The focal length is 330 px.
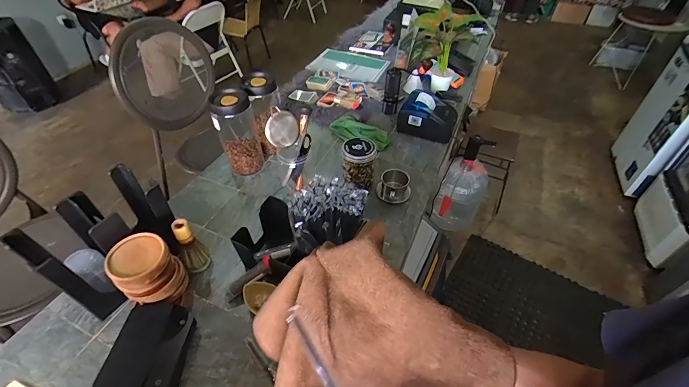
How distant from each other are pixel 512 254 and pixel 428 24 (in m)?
1.479

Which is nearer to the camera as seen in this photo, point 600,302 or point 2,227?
point 600,302

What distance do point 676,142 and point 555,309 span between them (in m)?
1.387

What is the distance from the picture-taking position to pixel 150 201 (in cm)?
68.0

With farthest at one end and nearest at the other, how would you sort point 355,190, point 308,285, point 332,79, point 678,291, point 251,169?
1. point 678,291
2. point 332,79
3. point 251,169
4. point 355,190
5. point 308,285

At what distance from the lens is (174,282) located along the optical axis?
2.167ft

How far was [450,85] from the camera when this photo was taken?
1.363 meters

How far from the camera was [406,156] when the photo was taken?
41.72 inches

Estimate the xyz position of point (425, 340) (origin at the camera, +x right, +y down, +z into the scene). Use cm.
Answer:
(7.9, 14.3, 32.3)

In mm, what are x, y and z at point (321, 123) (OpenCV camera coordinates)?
(-85, -258, 1219)

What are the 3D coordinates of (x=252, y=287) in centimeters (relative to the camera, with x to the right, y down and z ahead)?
(-19.2, 19.5, 69.2)

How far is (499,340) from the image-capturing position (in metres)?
0.363

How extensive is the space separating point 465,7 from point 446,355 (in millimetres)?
1850

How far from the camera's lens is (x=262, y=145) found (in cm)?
103.3

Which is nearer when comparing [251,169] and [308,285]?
[308,285]

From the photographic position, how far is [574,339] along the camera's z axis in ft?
5.328

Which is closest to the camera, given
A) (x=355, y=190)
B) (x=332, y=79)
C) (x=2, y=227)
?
(x=355, y=190)

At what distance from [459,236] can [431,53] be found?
4.164 feet

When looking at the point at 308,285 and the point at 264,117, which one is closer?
the point at 308,285

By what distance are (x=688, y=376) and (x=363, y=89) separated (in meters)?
1.192

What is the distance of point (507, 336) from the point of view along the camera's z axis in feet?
5.397

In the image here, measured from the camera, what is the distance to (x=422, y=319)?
1.069ft

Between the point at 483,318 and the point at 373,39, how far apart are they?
1.507m
